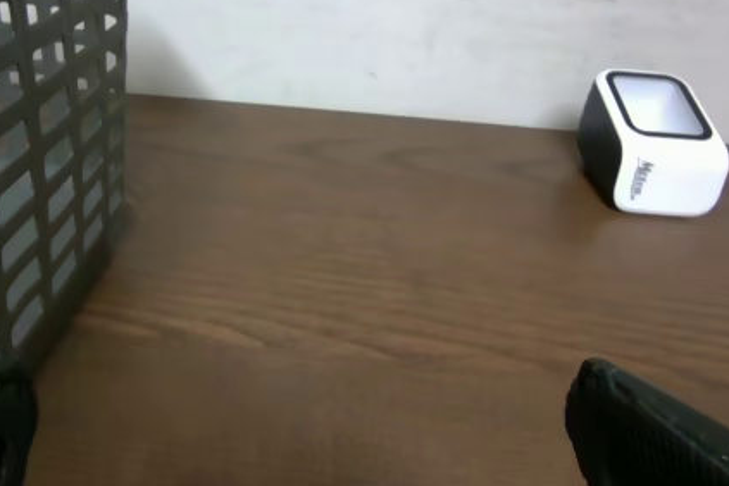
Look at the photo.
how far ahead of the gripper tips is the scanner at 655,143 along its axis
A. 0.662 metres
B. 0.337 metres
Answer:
B. 0.337 metres
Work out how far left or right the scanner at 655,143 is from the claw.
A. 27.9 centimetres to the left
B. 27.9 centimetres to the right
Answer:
B. 27.9 centimetres to the right
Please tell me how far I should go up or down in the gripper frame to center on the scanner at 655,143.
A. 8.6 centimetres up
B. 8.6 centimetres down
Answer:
B. 8.6 centimetres down
